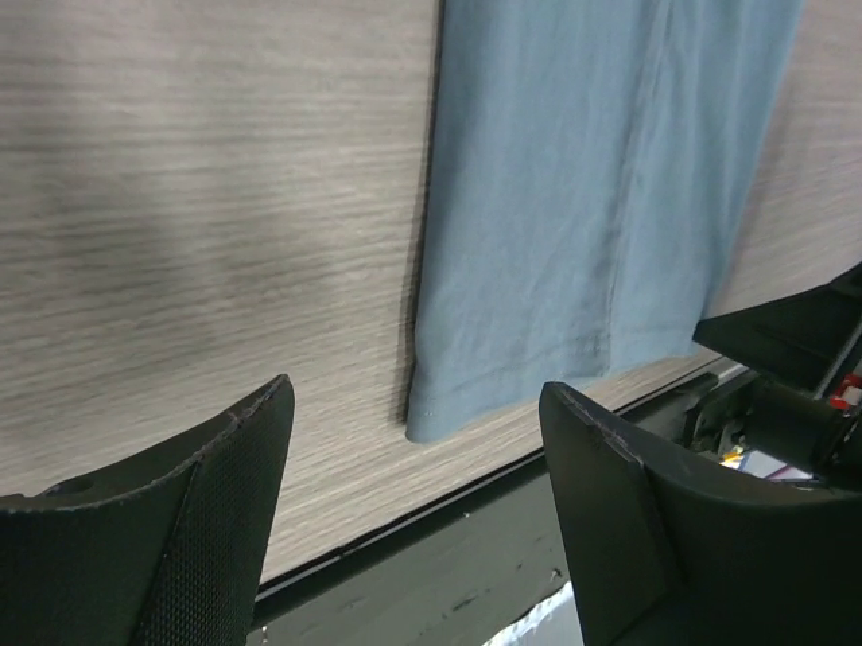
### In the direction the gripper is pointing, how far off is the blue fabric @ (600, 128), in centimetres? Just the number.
13.6

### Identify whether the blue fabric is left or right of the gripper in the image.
right

